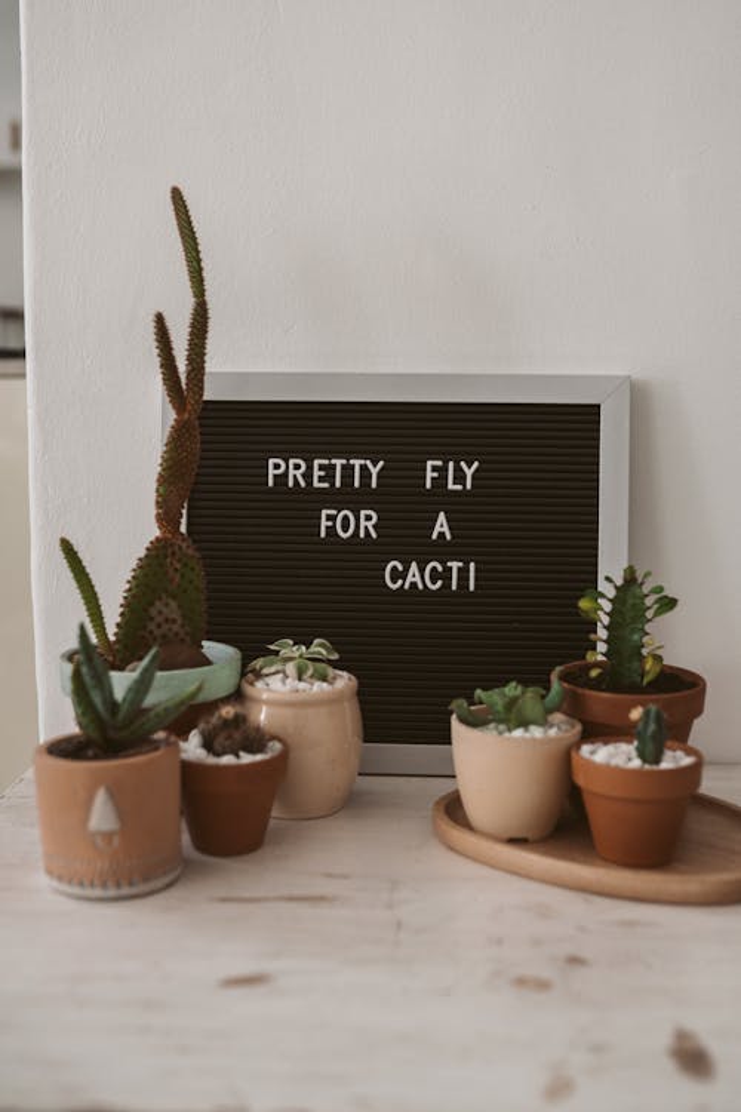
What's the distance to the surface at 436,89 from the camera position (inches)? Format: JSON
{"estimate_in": 42.0}

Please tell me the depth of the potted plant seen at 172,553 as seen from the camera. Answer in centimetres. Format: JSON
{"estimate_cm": 99.6}

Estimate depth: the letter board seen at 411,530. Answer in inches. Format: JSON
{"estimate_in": 42.6}

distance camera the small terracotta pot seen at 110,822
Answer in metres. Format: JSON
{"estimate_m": 0.862}

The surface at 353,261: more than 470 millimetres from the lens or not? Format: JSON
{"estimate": true}

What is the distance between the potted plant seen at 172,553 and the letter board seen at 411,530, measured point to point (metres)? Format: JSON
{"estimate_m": 0.175}

